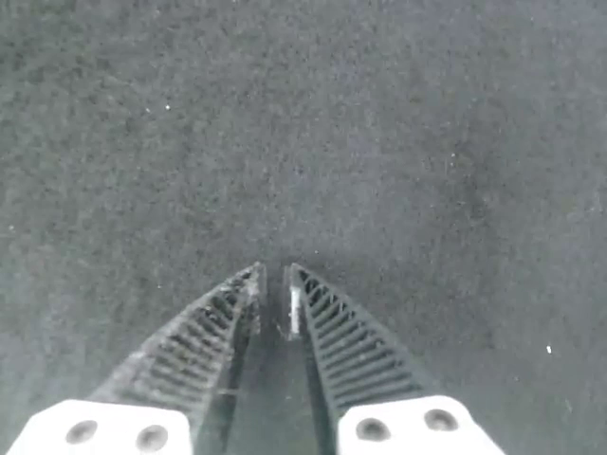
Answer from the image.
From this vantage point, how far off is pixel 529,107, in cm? Around 15.1 centimetres
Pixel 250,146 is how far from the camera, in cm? Around 12.9 centimetres
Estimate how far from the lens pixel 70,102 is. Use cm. Around 11.9 centimetres
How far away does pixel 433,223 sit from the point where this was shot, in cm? Around 14.3 centimetres
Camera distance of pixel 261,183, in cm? Around 13.0 centimetres
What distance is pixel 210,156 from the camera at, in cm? Around 12.7 centimetres
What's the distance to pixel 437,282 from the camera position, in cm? Around 14.2 centimetres
